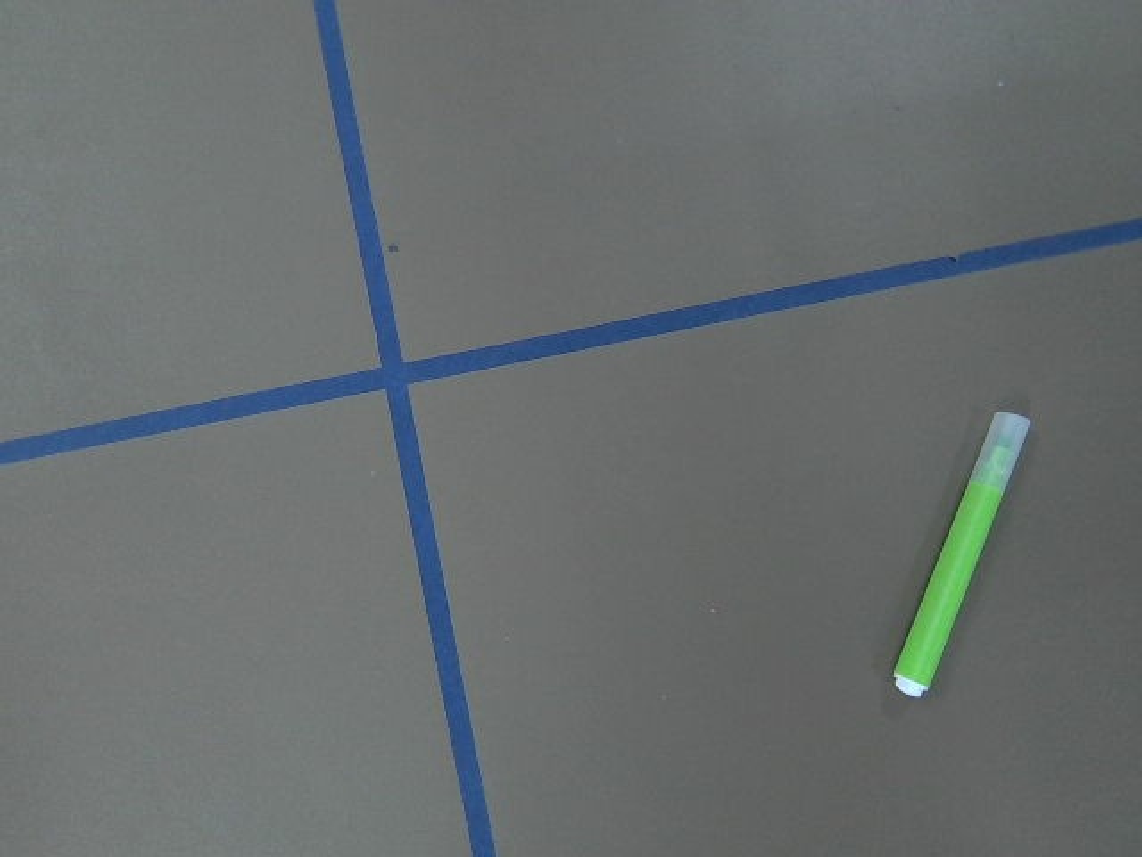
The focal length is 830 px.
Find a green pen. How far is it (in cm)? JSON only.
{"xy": [960, 556], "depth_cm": 36.8}
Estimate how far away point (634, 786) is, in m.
0.372
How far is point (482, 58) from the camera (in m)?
0.396
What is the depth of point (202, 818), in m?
0.367
